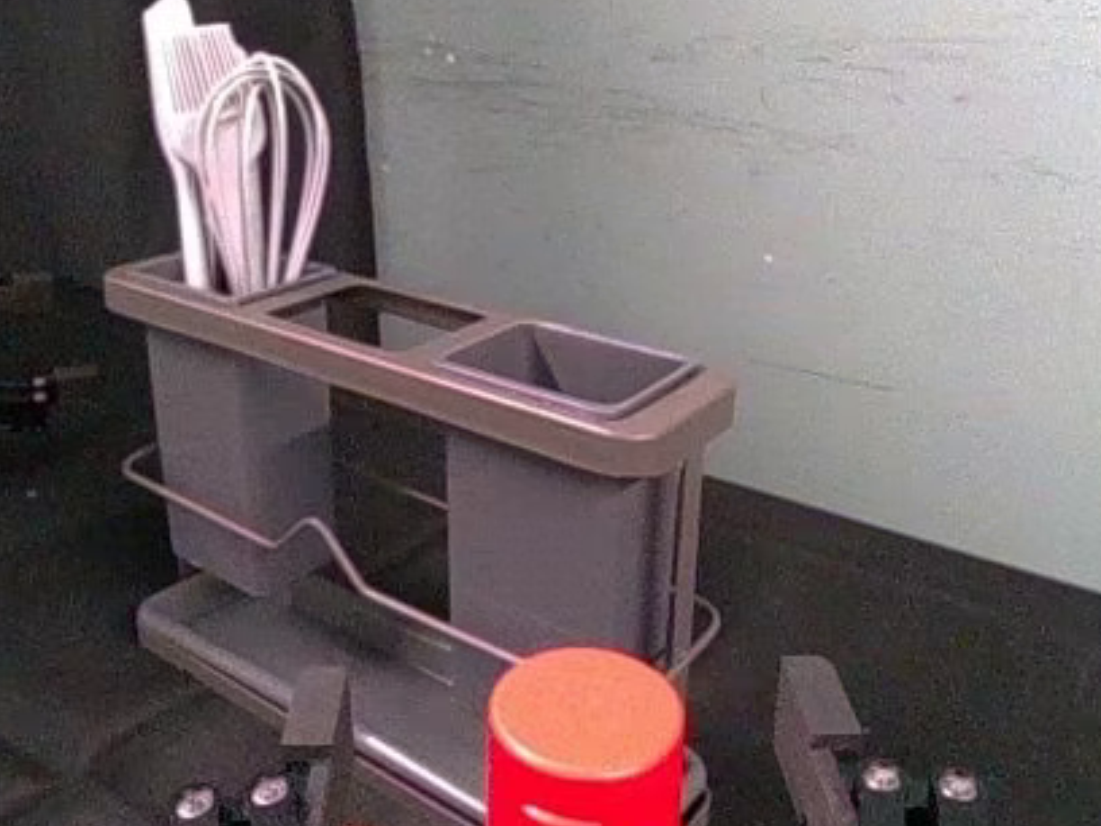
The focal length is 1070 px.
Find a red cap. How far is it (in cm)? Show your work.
Location: (586, 722)
Edges: (489, 773), (681, 773)
Size in pixels = 681 − 489 = 192 px
True size ≈ 2.7 cm
Distance = focal length × true size ÷ size in pixels = 1070 × 2.7 ÷ 192 = 15.0 cm
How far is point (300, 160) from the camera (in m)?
1.03
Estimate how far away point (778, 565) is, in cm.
49.9
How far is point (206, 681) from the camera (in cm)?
41.6
